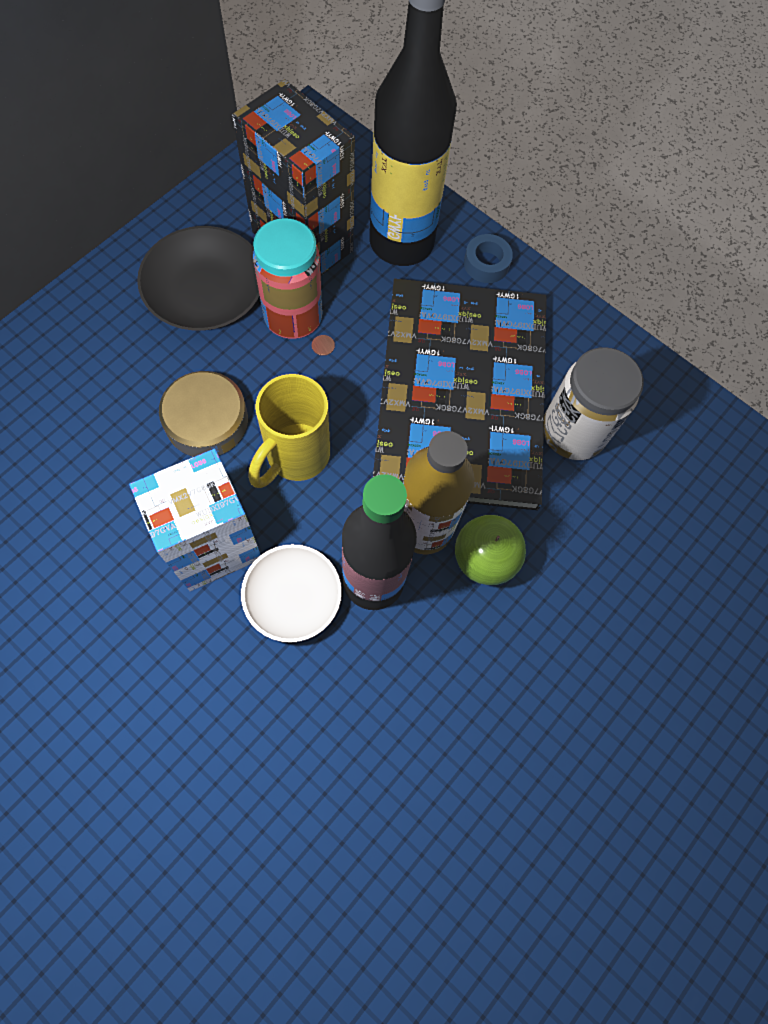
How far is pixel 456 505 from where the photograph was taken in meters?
0.619

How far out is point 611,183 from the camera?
80.19 inches

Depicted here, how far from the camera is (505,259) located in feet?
2.761

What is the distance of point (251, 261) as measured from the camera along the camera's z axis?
0.825 m

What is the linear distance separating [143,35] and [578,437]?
72.1 centimetres

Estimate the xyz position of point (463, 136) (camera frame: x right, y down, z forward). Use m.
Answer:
(0.220, -1.038, 2.069)

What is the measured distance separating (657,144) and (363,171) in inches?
61.36

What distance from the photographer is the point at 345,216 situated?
2.603 feet

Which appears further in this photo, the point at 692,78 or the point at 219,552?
the point at 692,78

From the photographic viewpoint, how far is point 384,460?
0.753 m

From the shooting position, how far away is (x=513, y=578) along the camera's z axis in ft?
2.414

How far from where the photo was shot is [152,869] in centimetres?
63.4

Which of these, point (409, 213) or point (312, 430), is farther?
point (409, 213)

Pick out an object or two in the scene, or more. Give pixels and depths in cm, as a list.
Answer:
- bowl [291, 593]: 71.6 cm
- box [196, 520]: 60.2 cm

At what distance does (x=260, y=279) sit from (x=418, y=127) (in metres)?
0.202

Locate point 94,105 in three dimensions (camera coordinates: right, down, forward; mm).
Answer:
(-356, -500, 921)

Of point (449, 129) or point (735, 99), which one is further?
point (735, 99)

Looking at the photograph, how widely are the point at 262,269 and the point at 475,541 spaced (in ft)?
1.084
